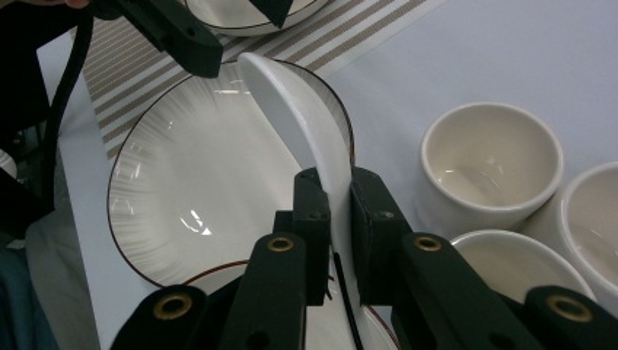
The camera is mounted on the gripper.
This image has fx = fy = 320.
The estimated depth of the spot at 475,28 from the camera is 27.2 cm.
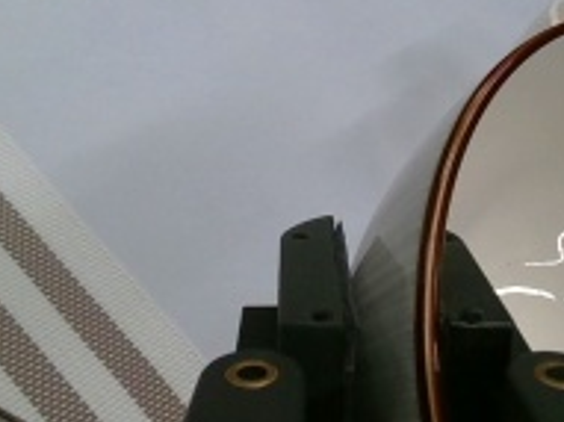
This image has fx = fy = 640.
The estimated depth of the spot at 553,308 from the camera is 17.2 cm.
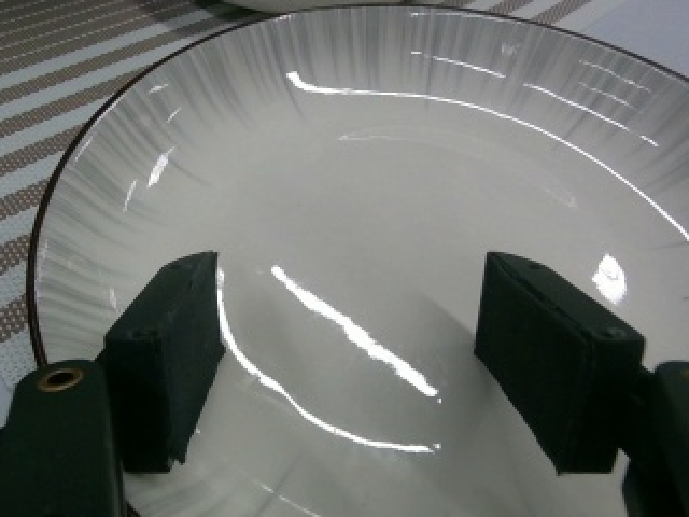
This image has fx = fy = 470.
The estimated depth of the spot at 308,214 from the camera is 14.0 cm.
